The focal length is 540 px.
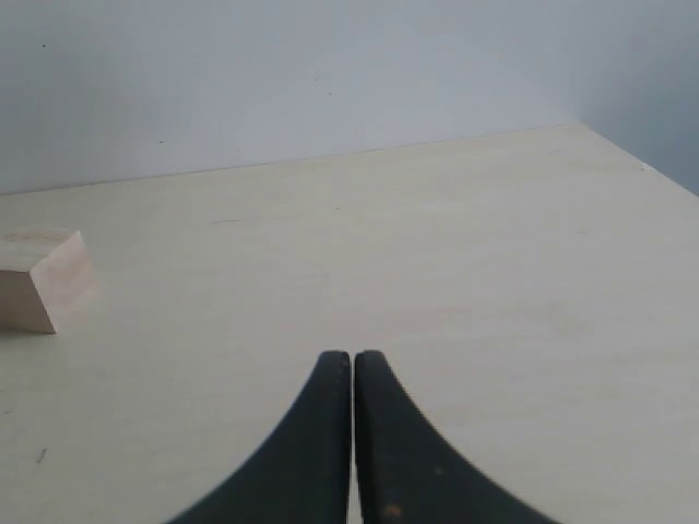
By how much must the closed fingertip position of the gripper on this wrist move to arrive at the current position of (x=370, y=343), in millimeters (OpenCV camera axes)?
(15, 40, 267)

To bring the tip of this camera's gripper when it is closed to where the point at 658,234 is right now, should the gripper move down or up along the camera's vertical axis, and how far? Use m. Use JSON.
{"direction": "up", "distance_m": 0.040}

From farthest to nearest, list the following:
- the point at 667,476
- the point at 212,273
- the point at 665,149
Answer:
the point at 665,149 > the point at 212,273 > the point at 667,476

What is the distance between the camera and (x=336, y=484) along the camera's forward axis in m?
0.07

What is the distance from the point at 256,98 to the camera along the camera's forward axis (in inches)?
25.10

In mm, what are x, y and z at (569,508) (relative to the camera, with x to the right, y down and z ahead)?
(112, 135, 275)

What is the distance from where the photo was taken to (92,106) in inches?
24.37

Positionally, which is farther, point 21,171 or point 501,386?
point 21,171

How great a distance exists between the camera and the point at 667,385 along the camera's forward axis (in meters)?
0.34

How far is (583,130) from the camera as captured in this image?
70.4cm

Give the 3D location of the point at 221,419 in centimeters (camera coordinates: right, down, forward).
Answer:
(-8.0, 11.3, 34.1)

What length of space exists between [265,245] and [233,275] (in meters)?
0.05

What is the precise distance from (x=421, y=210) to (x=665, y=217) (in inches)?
8.90

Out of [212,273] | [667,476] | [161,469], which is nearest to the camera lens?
[667,476]

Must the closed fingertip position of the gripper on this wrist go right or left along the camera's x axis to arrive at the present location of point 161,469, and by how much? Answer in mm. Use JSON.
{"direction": "left", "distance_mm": 109}

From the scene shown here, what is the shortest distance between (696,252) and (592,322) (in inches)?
5.63

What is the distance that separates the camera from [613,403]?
0.33 meters

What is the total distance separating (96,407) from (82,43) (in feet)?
1.33

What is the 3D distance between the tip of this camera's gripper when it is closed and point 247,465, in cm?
4.9

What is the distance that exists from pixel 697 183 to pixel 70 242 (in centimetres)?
82.9

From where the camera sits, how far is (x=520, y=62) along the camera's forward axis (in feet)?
2.16

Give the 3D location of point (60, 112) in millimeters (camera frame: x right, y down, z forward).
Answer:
(-327, -146, 618)

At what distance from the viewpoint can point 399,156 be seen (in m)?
0.67

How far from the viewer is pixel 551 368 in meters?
0.35

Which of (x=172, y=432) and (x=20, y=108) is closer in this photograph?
(x=172, y=432)

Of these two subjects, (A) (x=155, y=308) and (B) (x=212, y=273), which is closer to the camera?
(A) (x=155, y=308)

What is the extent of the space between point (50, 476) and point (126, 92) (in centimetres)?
43.4
